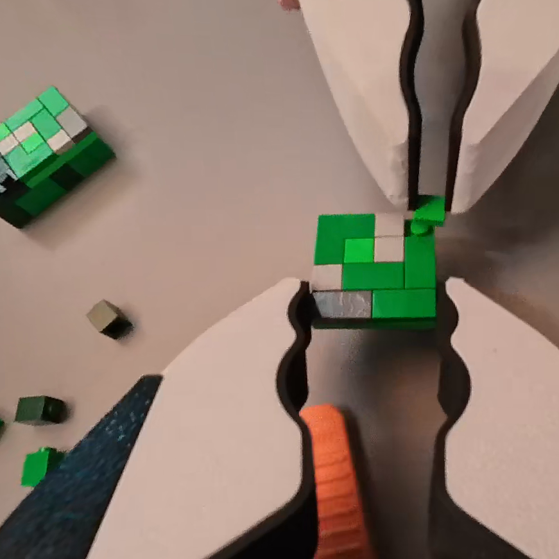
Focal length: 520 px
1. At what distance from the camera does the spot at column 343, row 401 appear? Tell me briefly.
The spot at column 343, row 401 appears at a camera distance of 15.1 centimeters.
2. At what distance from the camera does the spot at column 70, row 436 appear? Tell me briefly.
The spot at column 70, row 436 appears at a camera distance of 17.8 centimeters.
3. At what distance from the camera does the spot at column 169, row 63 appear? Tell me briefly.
The spot at column 169, row 63 appears at a camera distance of 24.5 centimeters.
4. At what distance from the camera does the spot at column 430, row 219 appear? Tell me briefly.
The spot at column 430, row 219 appears at a camera distance of 13.1 centimeters.
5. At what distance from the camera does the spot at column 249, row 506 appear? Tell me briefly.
The spot at column 249, row 506 appears at a camera distance of 7.0 centimeters.
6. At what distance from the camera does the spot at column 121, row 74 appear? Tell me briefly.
The spot at column 121, row 74 appears at a camera distance of 25.2 centimeters.
